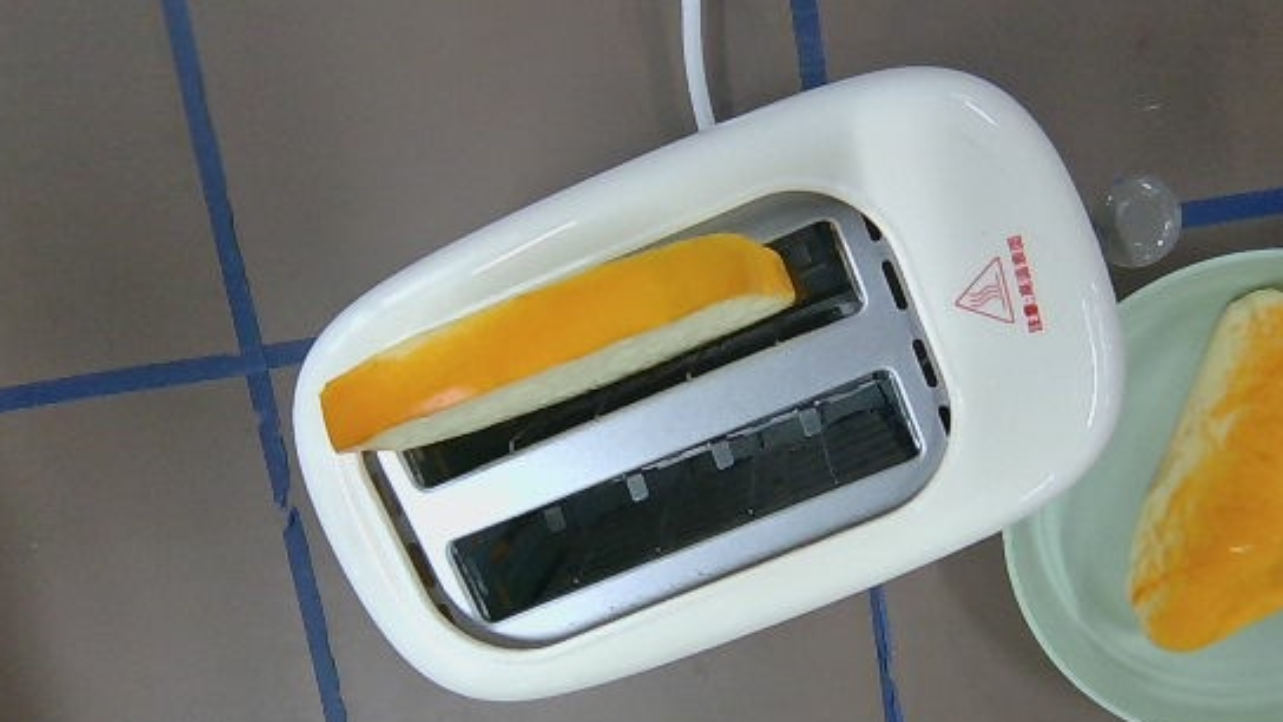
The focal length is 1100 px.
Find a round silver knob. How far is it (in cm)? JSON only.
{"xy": [1140, 218], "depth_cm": 29.5}
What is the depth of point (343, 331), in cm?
29.2
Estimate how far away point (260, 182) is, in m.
0.441
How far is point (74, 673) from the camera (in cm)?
49.2
